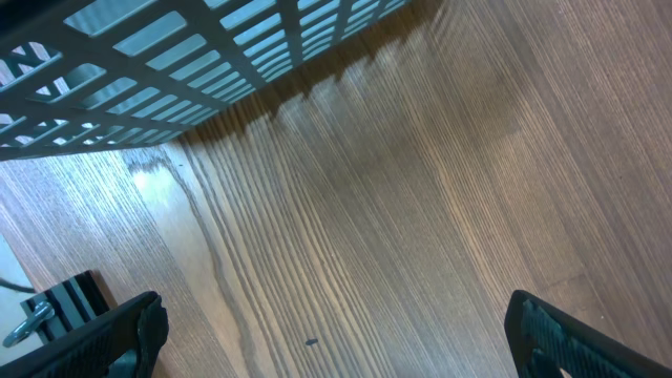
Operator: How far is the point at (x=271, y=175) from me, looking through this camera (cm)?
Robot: ~34.1 centimeters
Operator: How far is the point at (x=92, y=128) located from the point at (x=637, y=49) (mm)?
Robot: ~478 millimeters
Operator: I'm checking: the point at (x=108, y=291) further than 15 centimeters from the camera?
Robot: yes
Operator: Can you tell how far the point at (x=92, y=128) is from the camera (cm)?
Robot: ~17.9 centimeters
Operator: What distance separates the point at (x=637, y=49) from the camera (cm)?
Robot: ~34.3 centimeters
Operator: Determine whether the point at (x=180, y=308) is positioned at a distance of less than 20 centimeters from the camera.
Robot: no
